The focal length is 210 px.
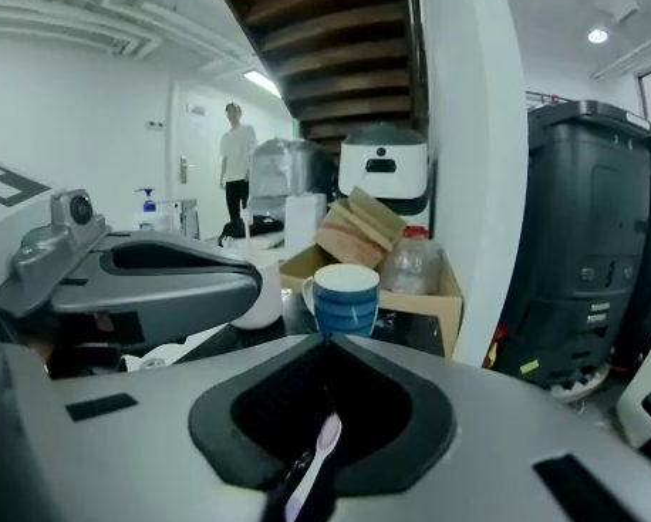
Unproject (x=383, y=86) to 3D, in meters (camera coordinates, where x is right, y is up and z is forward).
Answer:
(0.466, 1.381, 1.344)

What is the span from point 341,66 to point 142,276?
6.410ft

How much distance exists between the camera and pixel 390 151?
0.985m

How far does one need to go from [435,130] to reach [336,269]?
1557mm

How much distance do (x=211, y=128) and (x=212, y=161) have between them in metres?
0.428

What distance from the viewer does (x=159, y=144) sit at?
5.760ft

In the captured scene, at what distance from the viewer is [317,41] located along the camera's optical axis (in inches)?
44.21

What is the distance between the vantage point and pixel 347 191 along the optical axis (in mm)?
1139

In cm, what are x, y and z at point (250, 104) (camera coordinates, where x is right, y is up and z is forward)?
(-115.1, 233.3, 263.4)

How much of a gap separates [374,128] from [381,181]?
0.294m

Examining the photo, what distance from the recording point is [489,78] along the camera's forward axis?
0.287 m

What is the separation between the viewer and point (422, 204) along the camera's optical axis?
105.9cm

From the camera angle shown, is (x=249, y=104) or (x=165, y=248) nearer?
(x=165, y=248)

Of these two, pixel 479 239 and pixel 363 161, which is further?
pixel 363 161

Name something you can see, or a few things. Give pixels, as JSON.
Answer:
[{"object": "slim pale pink-and-white toothbrush", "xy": [327, 435]}]

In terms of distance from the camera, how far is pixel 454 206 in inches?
27.76

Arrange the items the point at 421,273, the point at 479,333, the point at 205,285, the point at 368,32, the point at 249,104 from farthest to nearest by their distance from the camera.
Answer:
the point at 249,104 > the point at 368,32 > the point at 421,273 > the point at 479,333 > the point at 205,285

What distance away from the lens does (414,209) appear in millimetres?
1055
